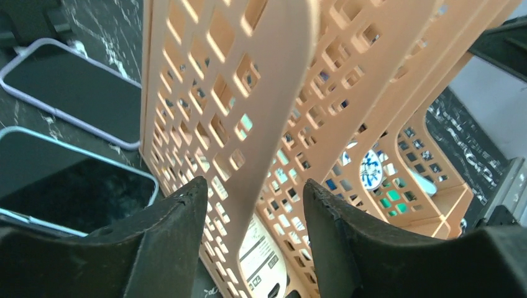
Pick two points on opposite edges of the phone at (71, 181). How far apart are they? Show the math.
Actual size ≈ 7.7 cm
Edge pixels: (54, 228), (83, 150)
Apparent size = √((83 − 54)² + (228 − 150)²) = 83 px
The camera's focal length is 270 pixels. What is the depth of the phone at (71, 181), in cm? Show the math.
Depth = focal length × actual size / apparent size = 270 × 7.7 / 83 = 25.0 cm
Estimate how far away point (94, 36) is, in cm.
33.3
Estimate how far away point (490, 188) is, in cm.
53.5
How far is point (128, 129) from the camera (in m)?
0.296
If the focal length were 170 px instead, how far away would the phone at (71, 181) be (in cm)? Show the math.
Depth = focal length × actual size / apparent size = 170 × 7.7 / 83 = 15.8 cm
